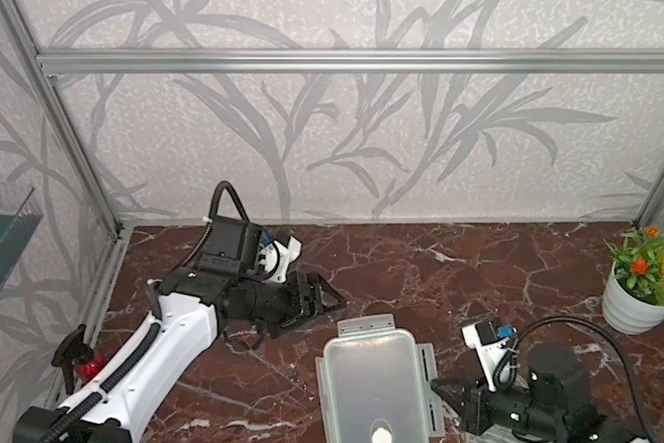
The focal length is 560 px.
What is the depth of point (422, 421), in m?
0.821
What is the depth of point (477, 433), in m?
0.723
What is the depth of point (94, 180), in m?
1.145
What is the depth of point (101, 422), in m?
0.458
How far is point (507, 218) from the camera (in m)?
1.259
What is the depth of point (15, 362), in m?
0.934
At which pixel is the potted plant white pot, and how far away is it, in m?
(623, 312), 0.990 m
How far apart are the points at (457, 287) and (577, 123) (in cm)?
39.5
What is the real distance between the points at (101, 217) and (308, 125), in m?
0.513
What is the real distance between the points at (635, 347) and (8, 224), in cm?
103.5
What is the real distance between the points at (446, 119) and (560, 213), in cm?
38.0
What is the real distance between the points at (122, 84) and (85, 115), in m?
0.106
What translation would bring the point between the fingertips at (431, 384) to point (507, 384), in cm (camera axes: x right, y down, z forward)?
8.8, -1.7, -8.3
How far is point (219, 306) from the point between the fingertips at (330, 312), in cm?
25.7
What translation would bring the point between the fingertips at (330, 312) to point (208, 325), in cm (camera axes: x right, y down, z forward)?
-12.0, -0.5, -24.6
